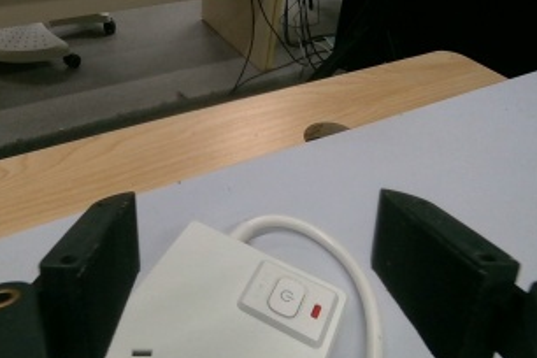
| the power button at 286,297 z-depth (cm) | 16.7 |
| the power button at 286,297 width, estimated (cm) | 1.2 |
